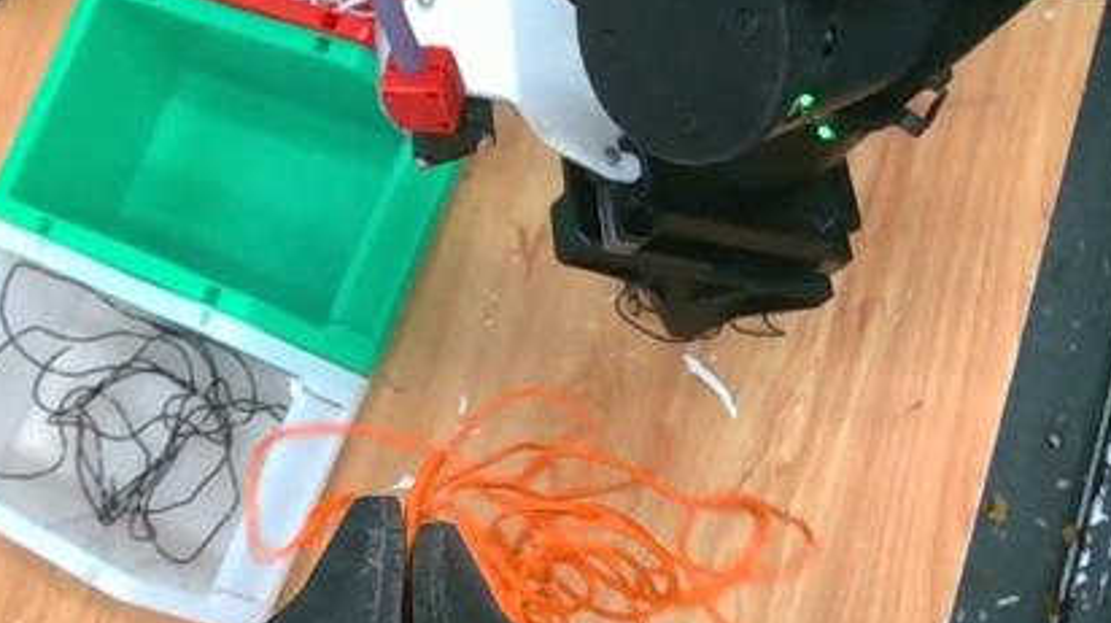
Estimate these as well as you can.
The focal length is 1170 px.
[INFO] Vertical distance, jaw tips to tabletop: 0.35 metres
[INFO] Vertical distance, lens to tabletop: 0.49 metres
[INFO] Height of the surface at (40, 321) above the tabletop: 0.04 metres
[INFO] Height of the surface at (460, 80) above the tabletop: 0.20 metres
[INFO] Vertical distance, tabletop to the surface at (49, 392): 0.03 metres
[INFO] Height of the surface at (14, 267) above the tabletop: 0.06 metres
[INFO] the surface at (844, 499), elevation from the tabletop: 0.00 metres
